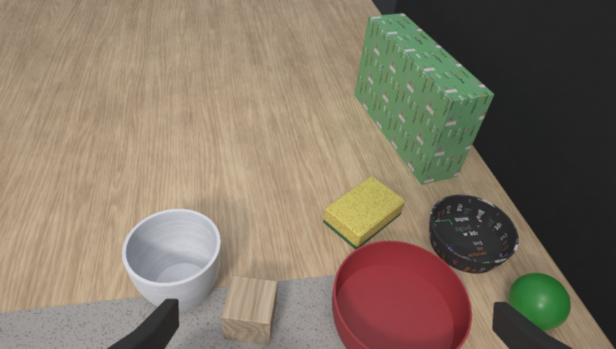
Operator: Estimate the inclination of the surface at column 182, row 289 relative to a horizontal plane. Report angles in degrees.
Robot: 88
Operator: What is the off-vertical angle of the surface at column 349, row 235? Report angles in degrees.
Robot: 0
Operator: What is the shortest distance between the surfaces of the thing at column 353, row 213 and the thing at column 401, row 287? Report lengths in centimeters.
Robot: 2.5
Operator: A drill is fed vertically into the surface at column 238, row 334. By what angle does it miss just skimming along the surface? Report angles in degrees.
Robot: 0
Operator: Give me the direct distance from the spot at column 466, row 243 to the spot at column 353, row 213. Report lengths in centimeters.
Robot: 15.0
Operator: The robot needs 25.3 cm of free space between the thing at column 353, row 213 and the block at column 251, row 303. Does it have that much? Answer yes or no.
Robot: No.
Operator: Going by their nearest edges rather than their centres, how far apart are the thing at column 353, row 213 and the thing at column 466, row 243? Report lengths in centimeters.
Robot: 3.5
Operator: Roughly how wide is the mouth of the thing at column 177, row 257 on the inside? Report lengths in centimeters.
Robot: 8.6
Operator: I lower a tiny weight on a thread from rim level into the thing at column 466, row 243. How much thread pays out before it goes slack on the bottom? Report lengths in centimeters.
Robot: 2.8
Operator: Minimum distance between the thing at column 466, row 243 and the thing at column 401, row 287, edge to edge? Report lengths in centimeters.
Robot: 3.0
